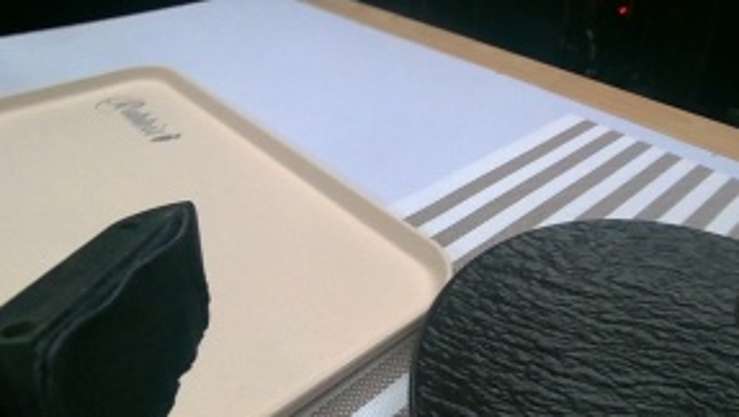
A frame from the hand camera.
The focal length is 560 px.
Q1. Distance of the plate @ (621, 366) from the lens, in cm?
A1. 21.9 centimeters

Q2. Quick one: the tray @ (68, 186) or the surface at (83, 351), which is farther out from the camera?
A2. the tray @ (68, 186)

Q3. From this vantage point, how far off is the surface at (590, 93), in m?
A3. 0.499 meters

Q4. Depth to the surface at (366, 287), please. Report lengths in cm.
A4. 27.4 centimeters

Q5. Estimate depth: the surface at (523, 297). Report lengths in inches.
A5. 9.7 inches

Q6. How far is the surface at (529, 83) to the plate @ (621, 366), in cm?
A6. 32.1 centimeters

